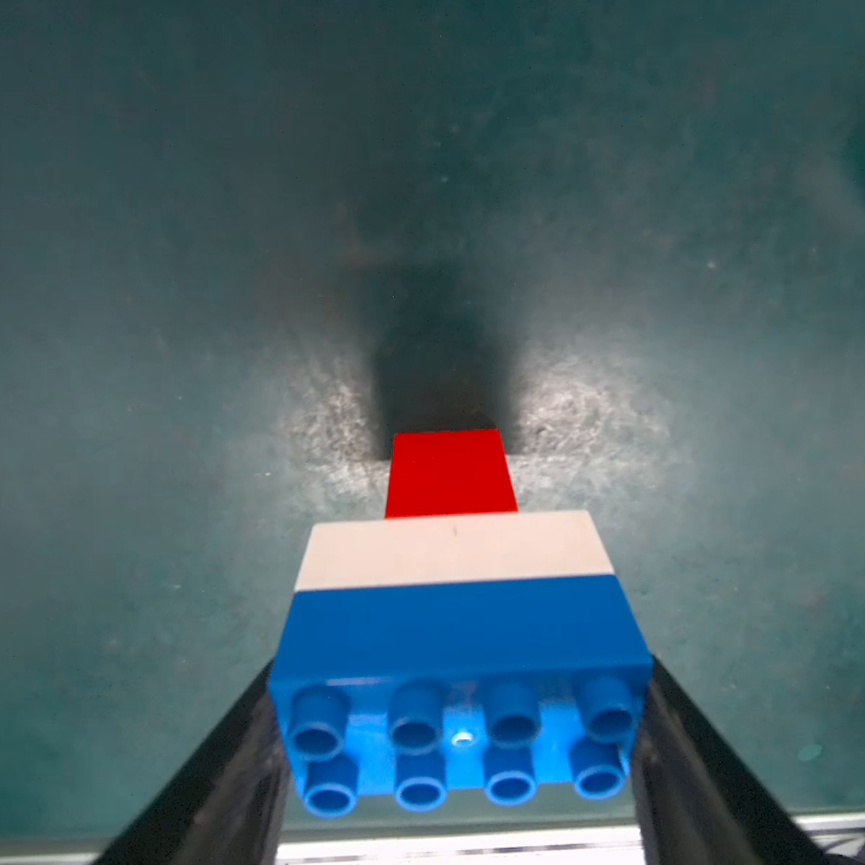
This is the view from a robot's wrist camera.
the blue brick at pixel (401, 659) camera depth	3 inches
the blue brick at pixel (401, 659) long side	2 inches
